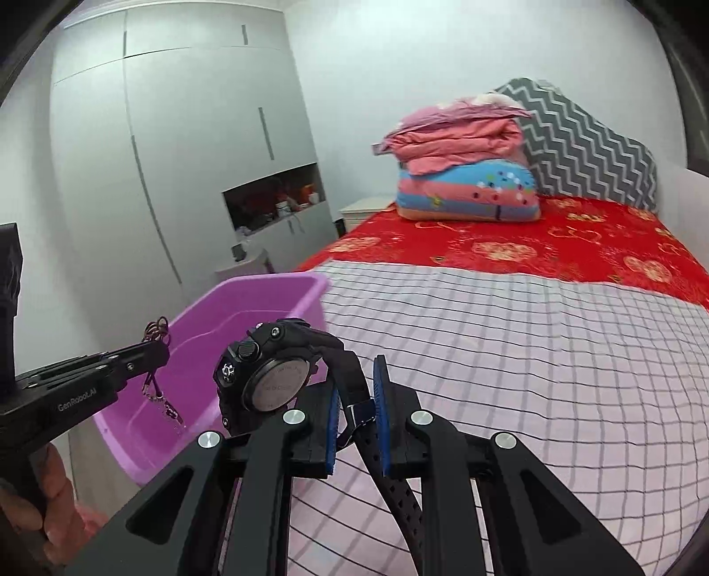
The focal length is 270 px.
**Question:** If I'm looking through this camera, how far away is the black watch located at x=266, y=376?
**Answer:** It's 0.105 m away.

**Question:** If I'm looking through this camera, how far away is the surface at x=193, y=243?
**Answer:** It's 1.454 m away.

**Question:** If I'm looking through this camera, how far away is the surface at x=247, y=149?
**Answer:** It's 1.626 m away.

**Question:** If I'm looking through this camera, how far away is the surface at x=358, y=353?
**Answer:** It's 0.507 m away.

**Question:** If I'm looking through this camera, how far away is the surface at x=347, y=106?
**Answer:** It's 1.800 m away.

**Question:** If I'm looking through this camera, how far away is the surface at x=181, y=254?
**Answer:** It's 1.399 m away.

